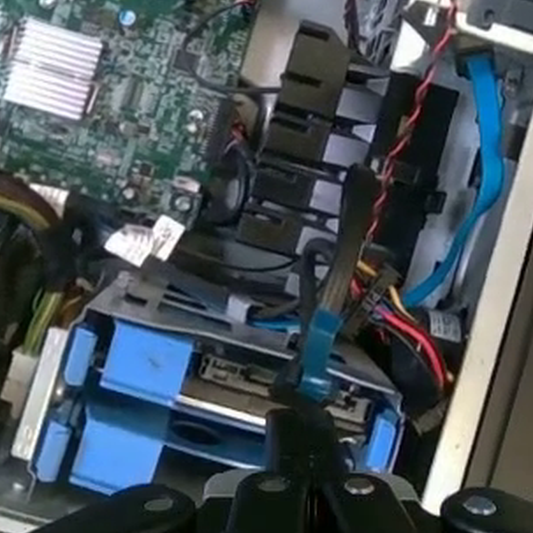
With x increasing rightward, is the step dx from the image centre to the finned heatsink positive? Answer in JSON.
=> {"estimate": "no"}
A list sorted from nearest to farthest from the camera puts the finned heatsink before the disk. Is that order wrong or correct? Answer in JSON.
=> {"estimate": "wrong"}
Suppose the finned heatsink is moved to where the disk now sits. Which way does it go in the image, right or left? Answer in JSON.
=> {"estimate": "right"}
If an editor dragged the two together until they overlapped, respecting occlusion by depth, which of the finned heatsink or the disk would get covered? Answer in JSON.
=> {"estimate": "the finned heatsink"}
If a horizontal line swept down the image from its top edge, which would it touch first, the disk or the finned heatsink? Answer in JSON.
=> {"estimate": "the finned heatsink"}
